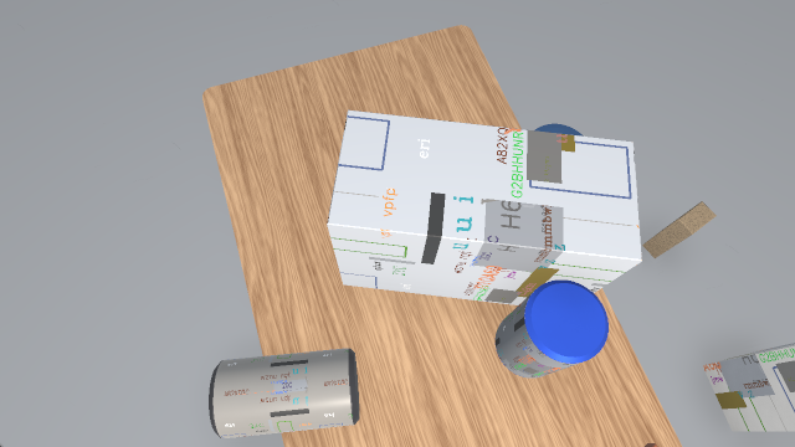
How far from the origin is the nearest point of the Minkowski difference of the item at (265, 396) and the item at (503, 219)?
6.8 centimetres
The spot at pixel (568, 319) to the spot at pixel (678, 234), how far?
18.5 centimetres
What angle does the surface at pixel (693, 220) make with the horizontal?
0°
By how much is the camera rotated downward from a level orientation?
67°
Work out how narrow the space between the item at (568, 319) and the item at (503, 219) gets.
0.5 centimetres
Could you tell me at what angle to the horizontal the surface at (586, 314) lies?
0°
